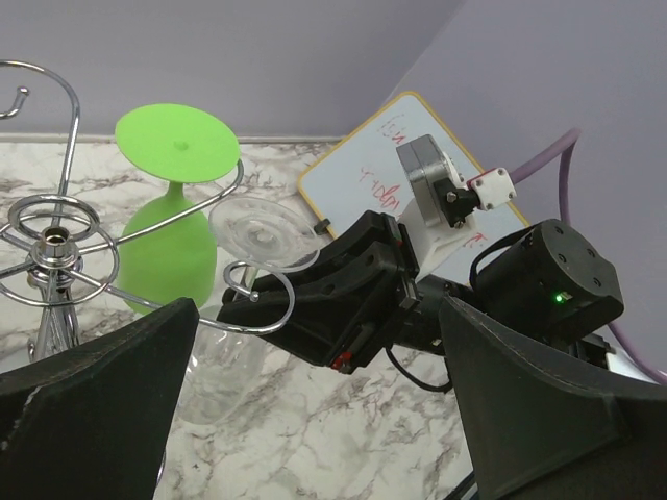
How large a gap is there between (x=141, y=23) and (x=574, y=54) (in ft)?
2.15

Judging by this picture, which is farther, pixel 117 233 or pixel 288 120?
pixel 288 120

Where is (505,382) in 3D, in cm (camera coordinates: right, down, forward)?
(3.9, 2.9, 9.4)

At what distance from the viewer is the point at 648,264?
64.7cm

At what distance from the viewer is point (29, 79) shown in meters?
0.52

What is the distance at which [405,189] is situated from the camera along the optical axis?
0.73 meters

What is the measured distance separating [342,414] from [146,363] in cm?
53.7

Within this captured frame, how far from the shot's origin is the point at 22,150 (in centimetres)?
55.9

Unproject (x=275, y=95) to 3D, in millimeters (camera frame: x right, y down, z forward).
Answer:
(-114, -298, 760)

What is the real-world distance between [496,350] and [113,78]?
2.127 ft

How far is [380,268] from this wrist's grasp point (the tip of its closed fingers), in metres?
0.09

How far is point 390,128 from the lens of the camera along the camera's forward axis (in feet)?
2.44

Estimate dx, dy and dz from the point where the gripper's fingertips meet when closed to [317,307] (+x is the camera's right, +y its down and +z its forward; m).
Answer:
(-0.006, 0.015, 0.111)

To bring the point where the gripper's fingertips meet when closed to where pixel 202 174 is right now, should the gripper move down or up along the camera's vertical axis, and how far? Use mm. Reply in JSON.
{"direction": "up", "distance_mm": 69}

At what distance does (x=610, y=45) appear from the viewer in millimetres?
621

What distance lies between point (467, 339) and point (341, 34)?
710mm

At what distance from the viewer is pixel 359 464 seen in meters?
0.57

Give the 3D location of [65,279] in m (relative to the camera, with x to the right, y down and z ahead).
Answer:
(-0.136, 0.012, 0.202)

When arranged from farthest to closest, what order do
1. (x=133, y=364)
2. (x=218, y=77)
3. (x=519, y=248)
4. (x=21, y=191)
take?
(x=218, y=77)
(x=21, y=191)
(x=519, y=248)
(x=133, y=364)

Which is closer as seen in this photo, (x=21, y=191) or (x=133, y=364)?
(x=133, y=364)

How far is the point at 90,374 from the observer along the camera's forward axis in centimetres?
8.4

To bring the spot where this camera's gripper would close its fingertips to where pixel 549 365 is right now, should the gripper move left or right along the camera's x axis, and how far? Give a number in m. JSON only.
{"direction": "right", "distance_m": 0.051}

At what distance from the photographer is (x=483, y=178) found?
0.21 metres

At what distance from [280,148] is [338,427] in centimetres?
54.7

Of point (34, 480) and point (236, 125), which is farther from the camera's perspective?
point (236, 125)

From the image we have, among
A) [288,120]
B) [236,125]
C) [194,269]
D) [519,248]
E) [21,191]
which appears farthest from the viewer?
[288,120]

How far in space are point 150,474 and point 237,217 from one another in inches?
6.27
